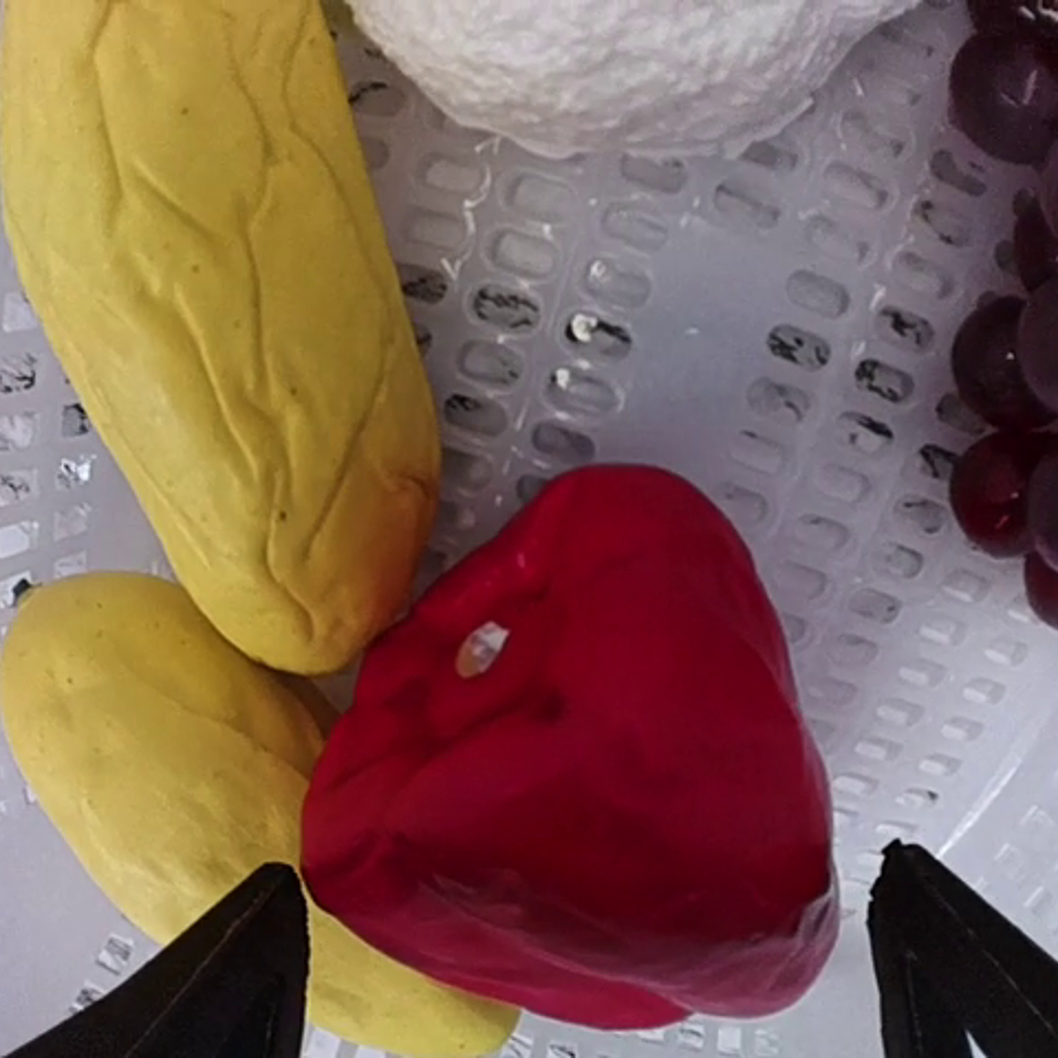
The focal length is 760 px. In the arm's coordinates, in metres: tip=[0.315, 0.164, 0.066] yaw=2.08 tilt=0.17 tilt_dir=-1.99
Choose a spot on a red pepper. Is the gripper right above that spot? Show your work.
Red pepper: at (578, 832)
Spot straight below the gripper: (585, 908)
Error right in the image ≈ 0.000 m
Error up in the image ≈ 0.024 m
Image right, in the arm's axes = (cos(yaw), sin(yaw)) = (cos(2.08), sin(2.08)) = (-0.487, 0.873)
Image up, in the arm's axes = (-sin(yaw), cos(yaw)) = (-0.873, -0.487)
Move = error right × image right + error up × image up = 0.000 × (-0.487, 0.873) + 0.024 × (-0.873, -0.487) = (-0.021, -0.012) m
Target = tip + move = (0.315, 0.164) + (-0.021, -0.012) = (0.294, 0.152) m
Distance to move = √((-0.021)² + (-0.012)²) = 0.024 m
Lined up (within 0.02 m)? 0.024 ≥ 0.02, so no
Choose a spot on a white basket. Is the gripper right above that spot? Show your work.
White basket: at (735, 325)
Spot straight below the gripper: (585, 908)
Error right in the image ≈ 0.020 m
Error up in the image ≈ 0.073 m
Image right, in the arm's axes = (cos(yaw), sin(yaw)) = (cos(2.08), sin(2.08)) = (-0.487, 0.873)
Image up, in the arm's axes = (-sin(yaw), cos(yaw)) = (-0.873, -0.487)
Move = error right × image right + error up × image up = 0.020 × (-0.487, 0.873) + 0.073 × (-0.873, -0.487) = (-0.073, -0.018) m
Target = tip + move = (0.315, 0.164) + (-0.073, -0.018) = (0.242, 0.146) m
Distance to move = √((-0.073)² + (-0.018)²) = 0.075 m
Lined up (within 0.02 m)? 0.075 ≥ 0.02, so no
